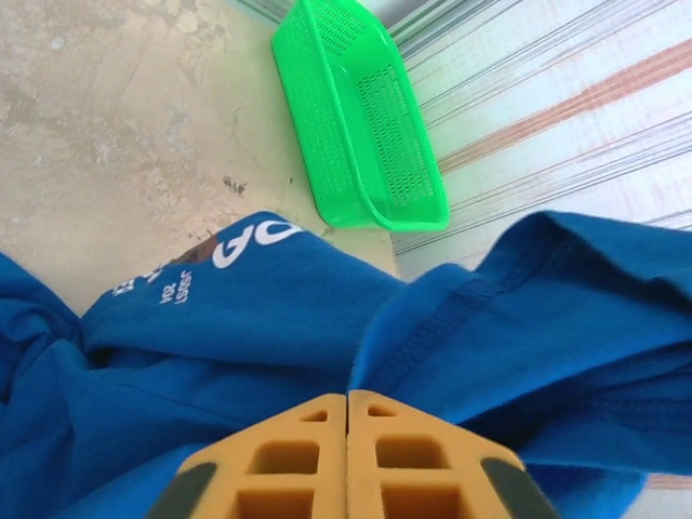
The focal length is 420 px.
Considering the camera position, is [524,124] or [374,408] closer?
[374,408]

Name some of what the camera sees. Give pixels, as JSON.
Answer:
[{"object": "inside-out t-shirt", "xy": [270, 324]}]

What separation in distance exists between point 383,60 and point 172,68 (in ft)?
1.321

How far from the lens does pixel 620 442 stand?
9.5 cm

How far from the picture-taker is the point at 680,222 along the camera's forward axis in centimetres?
54.8

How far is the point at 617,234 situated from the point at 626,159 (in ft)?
1.882

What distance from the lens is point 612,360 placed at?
96 millimetres

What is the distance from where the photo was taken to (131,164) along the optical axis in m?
0.379

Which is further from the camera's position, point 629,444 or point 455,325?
point 455,325

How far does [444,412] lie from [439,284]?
0.036 meters

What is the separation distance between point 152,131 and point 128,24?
119mm

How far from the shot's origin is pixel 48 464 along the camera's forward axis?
8.85 inches

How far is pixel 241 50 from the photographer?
1.813 ft

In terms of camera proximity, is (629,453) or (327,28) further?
(327,28)

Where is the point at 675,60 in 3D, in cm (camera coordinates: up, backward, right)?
(25.8, -54.8, 43.8)

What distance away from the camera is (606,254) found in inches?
4.40

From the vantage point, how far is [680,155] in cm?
54.7

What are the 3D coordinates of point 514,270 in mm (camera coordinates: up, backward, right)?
(-4, -125, 51)
